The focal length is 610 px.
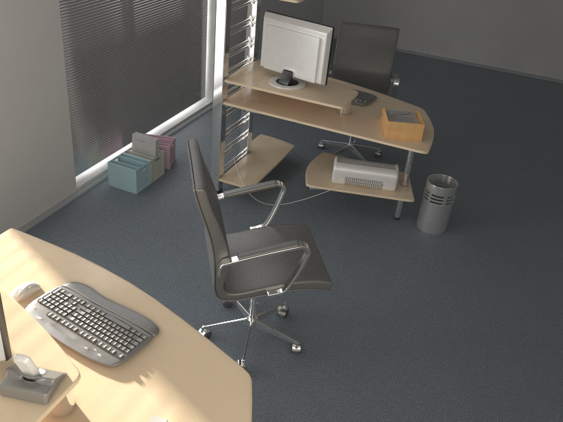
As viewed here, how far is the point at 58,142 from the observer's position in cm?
393

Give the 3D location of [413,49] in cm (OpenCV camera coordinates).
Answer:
(172, -212, 796)

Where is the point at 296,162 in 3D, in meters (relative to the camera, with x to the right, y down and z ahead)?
(0.13, -0.40, 5.00)

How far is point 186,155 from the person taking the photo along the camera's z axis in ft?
16.2

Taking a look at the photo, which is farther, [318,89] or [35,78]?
[318,89]

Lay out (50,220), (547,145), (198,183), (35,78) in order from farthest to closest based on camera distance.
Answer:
(547,145) → (50,220) → (35,78) → (198,183)

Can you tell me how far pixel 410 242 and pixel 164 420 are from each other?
2657 mm

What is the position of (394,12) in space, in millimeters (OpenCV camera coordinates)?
(1459, -2564, 7830)

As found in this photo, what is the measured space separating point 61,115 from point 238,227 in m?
1.37

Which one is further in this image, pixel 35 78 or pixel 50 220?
pixel 50 220

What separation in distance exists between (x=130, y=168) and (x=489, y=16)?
5.19 meters

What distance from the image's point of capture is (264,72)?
164 inches

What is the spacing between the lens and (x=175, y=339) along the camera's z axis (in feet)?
7.01

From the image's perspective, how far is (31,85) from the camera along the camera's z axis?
3.56m

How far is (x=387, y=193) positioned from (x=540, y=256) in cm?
110

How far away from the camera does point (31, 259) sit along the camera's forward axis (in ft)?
8.01

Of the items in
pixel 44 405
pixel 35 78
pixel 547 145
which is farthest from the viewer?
pixel 547 145

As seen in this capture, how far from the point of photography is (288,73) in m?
3.96

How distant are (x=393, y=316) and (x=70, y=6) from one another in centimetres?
275

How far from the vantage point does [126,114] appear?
4673 millimetres

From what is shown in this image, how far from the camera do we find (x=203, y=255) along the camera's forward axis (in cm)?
380

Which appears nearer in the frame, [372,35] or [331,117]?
[331,117]

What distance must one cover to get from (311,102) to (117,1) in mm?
1546
